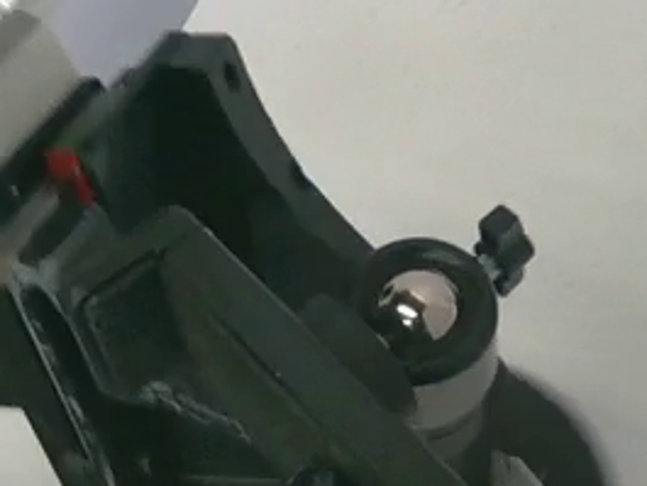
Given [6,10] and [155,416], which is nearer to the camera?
[6,10]

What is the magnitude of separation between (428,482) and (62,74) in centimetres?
12.9

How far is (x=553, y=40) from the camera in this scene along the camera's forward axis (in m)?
0.546

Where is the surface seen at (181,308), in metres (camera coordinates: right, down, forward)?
(-0.023, 0.011, 0.160)

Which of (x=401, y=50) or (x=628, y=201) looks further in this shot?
(x=401, y=50)

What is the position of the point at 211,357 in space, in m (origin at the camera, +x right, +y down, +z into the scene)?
(-0.018, 0.019, 0.158)

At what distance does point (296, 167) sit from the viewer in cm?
25.9

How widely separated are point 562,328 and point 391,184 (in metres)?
0.156

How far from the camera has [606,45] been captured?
52.1 centimetres

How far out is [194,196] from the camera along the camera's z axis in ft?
0.807

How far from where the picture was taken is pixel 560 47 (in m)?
0.541

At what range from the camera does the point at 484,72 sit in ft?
1.863

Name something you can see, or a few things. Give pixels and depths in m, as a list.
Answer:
- ball joint (423, 311): 0.159 m

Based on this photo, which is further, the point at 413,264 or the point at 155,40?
the point at 155,40

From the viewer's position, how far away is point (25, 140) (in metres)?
0.208

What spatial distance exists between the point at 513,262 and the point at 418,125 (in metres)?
0.411

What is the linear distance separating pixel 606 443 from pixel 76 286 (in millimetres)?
312

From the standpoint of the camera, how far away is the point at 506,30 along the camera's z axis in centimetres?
57.2
